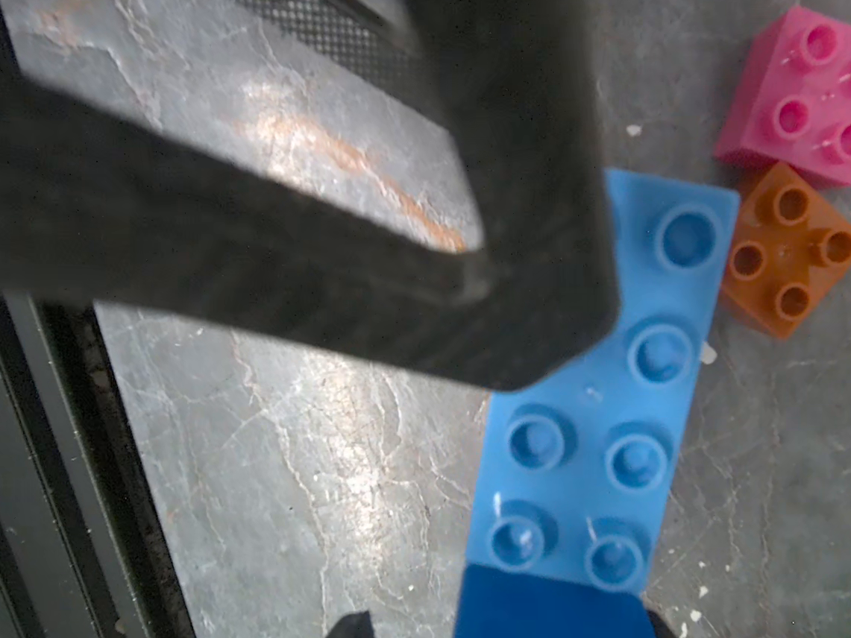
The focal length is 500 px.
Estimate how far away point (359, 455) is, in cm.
16.6
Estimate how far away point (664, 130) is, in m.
0.144
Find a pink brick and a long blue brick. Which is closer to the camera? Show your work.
Pink brick: at (822, 71), depth: about 12.2 cm
Long blue brick: at (583, 435), depth: about 8.0 cm
Depths: 8.0 < 12.2
Closer: long blue brick
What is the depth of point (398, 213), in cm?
15.1
